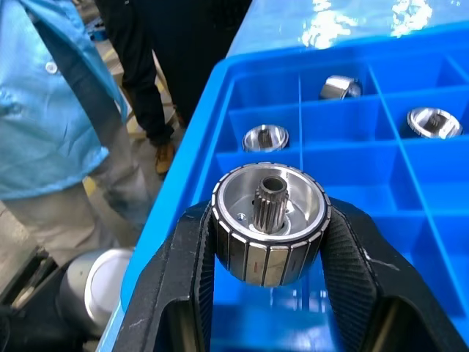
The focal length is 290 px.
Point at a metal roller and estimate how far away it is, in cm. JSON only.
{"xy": [270, 221], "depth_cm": 7.9}
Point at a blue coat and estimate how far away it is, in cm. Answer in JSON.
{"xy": [44, 110], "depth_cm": 46.5}
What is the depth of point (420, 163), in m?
0.164
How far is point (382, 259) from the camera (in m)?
0.064
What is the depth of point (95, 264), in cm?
26.6
